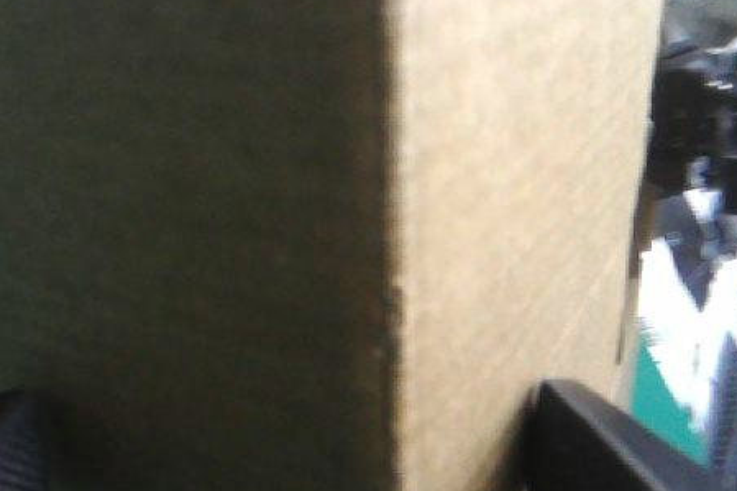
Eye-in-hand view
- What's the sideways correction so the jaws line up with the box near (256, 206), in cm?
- Left: 0.4 centimeters.
